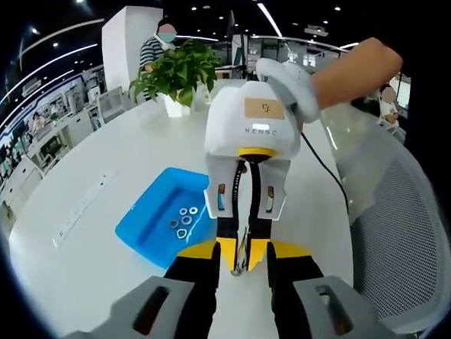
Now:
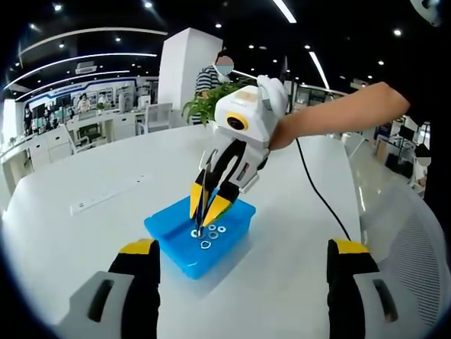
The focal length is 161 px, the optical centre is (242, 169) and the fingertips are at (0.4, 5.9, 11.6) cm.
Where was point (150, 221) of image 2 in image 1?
[121, 228]
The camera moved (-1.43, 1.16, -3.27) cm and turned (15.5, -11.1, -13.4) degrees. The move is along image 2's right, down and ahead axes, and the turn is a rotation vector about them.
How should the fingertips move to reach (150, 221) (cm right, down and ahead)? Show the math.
Match in image 1: (121, 228)
Lens distortion: too large to triangulate
Estimated depth: about 22.7 cm
Right of the camera: about -15.4 cm
Down from the camera: about 8.7 cm
Offset = (right, down, depth) - fingertips = (-15.4, 8.7, 22.7) - (0.4, 5.9, 11.6) = (-15.8, 2.8, 11.1) cm
Between the fingers? no
